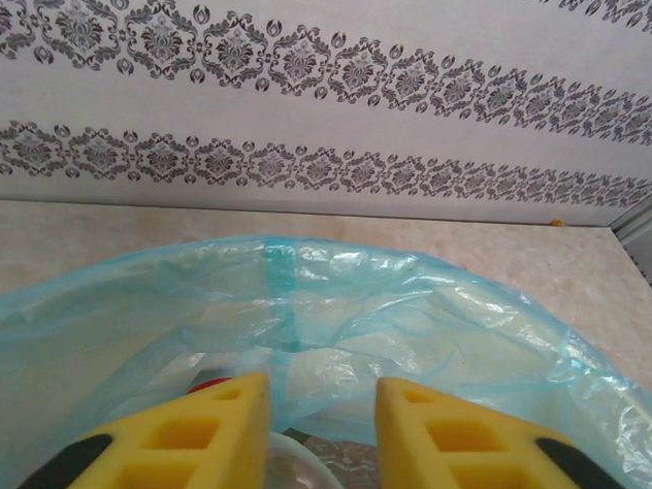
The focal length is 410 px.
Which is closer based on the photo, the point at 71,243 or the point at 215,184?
the point at 71,243

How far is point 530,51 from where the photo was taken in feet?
1.37

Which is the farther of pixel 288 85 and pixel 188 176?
pixel 188 176

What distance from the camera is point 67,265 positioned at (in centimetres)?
40.6

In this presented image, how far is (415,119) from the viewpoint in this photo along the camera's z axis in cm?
46.3

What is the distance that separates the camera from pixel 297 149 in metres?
0.46

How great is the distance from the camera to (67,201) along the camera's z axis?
0.45 metres

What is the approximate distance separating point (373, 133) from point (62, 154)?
0.33 metres

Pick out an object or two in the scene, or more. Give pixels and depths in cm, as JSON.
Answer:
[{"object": "turquoise liner", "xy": [409, 306], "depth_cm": 17.1}]

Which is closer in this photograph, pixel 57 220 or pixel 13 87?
pixel 13 87

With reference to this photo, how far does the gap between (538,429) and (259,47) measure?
0.36 meters

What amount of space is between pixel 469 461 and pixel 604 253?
790mm

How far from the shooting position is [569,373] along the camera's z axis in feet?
0.48

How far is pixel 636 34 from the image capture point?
42.9cm

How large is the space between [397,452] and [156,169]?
0.44 meters

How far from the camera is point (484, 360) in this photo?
0.17m

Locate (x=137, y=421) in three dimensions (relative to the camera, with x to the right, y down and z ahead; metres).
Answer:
(-0.032, 0.030, 0.068)

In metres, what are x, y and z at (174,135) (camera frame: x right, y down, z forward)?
(-0.155, -0.111, 0.412)
